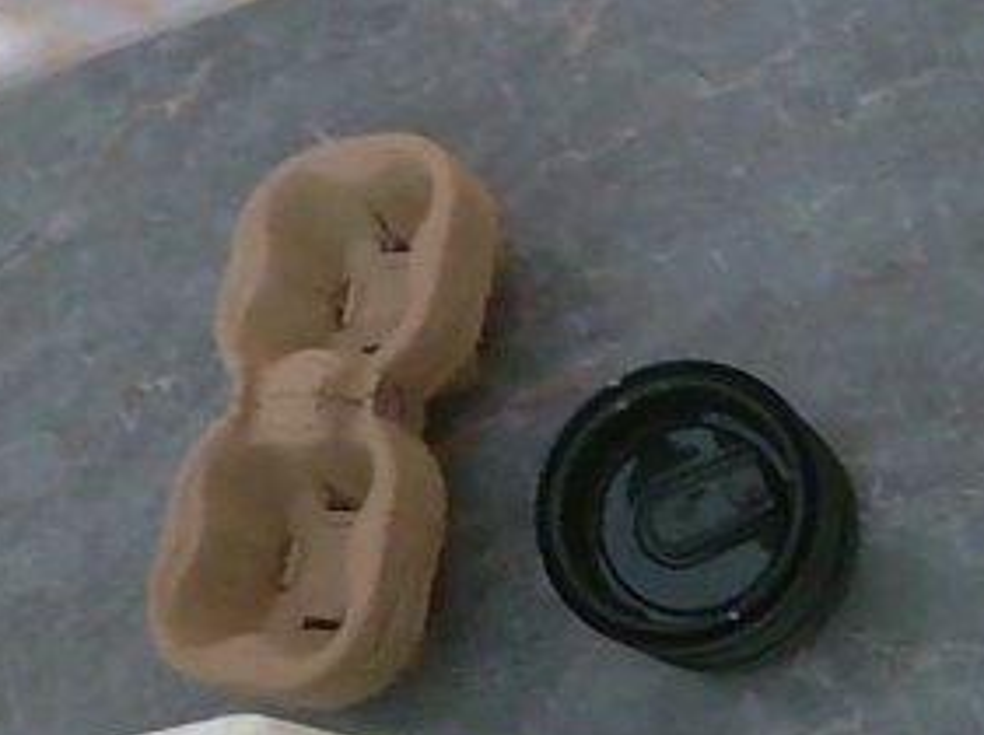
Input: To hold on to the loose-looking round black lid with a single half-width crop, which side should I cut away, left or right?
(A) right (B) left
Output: B
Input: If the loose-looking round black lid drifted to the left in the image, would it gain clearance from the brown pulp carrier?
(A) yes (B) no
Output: B
